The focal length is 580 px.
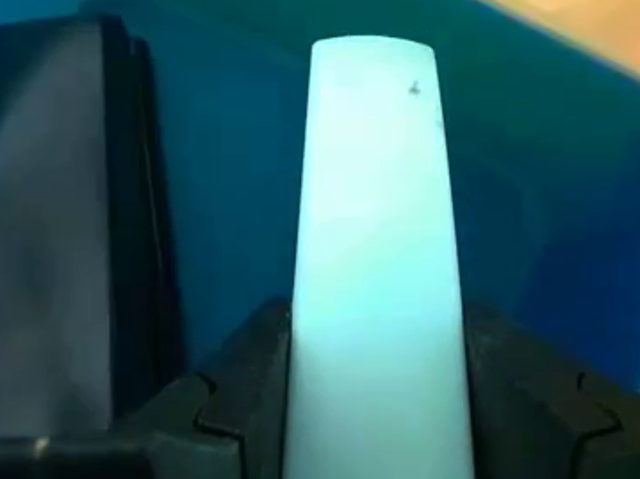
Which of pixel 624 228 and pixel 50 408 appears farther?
pixel 624 228

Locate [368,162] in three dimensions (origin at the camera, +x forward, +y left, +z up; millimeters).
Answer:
(102, -8, 14)

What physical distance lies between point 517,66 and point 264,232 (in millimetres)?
88

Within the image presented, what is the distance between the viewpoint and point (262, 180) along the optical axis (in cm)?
18.2

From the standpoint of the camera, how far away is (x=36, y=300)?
13.2 cm

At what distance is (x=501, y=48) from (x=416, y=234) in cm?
6.1

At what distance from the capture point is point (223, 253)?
18.0 cm

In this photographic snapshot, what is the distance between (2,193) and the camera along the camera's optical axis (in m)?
0.136

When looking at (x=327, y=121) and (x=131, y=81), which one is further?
(x=131, y=81)

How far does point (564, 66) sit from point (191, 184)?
4.37 inches

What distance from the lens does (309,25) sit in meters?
0.160

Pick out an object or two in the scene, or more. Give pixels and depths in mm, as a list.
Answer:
- black stapler (57, 273): 133 mm

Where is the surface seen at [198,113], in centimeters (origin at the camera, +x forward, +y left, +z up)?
(18.2, 3.9, 4.1)

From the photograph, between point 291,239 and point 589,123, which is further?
point 291,239

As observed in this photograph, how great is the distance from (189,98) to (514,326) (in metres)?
0.130

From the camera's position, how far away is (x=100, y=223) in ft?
0.439

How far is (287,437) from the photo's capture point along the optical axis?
0.080 metres

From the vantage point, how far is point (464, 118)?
0.166 m
